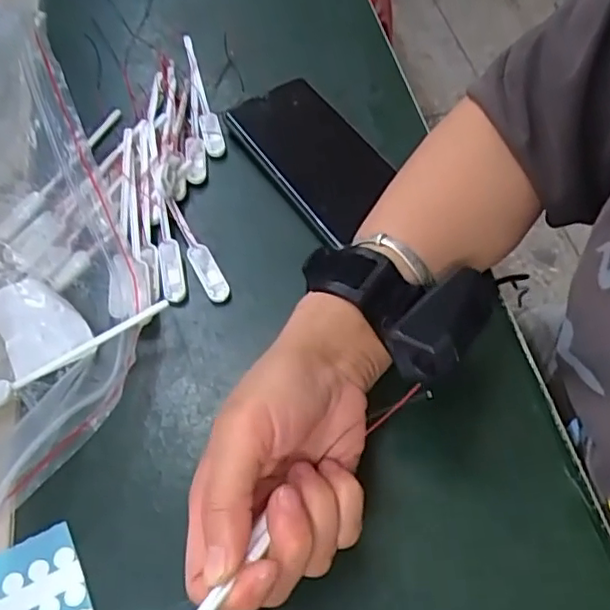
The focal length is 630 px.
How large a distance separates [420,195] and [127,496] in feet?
0.781

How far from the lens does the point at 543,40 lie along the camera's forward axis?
34.4 centimetres

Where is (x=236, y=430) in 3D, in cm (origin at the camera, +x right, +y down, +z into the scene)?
(-2.8, 5.2, 26.3)

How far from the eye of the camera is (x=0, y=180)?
46.6 cm

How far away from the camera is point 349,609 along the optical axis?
0.302 m

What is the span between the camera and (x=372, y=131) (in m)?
0.462

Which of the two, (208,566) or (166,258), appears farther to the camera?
(166,258)

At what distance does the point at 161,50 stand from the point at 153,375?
12.32 inches

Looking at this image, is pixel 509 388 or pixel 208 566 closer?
pixel 208 566

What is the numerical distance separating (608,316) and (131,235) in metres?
0.290

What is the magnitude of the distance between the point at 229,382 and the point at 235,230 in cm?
11.4

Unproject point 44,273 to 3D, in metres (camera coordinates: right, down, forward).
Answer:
(-0.164, -0.020, 0.399)

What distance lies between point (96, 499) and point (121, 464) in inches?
0.86

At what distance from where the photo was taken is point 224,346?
387 millimetres

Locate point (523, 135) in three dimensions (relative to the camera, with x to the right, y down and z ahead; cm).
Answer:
(12.6, -9.8, 36.5)

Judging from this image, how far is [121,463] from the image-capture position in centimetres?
35.0

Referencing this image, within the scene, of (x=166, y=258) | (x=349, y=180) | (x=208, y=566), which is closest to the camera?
(x=208, y=566)

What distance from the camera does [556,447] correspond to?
34.3cm

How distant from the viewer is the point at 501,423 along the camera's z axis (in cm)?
34.9

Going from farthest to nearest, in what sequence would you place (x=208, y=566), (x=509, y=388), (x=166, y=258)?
1. (x=166, y=258)
2. (x=509, y=388)
3. (x=208, y=566)

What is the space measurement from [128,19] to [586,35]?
0.413 m

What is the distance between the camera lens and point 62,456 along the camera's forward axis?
31.1 cm

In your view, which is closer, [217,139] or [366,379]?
[366,379]
